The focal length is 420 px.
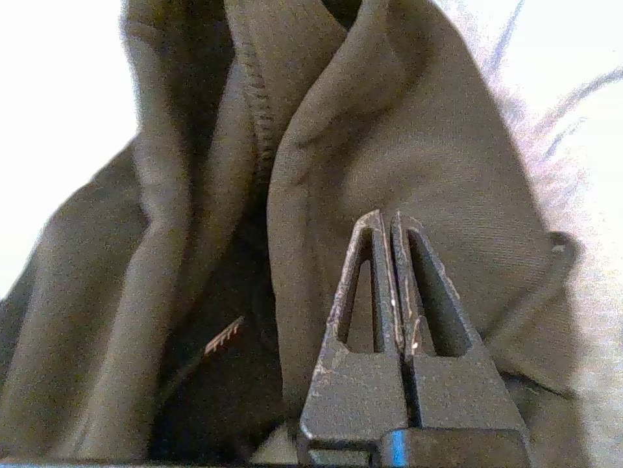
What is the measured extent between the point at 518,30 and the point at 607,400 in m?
0.200

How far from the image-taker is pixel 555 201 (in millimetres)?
207

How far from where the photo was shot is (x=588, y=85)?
8.13 inches

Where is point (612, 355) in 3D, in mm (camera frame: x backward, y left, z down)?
(-188, -145, 59)

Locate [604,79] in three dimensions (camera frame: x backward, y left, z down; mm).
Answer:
(-204, -153, -81)

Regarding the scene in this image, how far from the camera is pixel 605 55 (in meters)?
0.206

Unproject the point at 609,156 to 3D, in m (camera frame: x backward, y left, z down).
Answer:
(-0.198, -0.151, -0.039)

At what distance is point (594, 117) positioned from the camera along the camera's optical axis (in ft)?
0.666

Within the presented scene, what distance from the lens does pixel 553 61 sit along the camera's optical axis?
215 millimetres

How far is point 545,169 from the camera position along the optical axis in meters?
0.210

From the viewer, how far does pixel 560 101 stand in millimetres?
211

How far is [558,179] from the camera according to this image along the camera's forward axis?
0.207 metres

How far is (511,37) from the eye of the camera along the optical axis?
0.745 feet
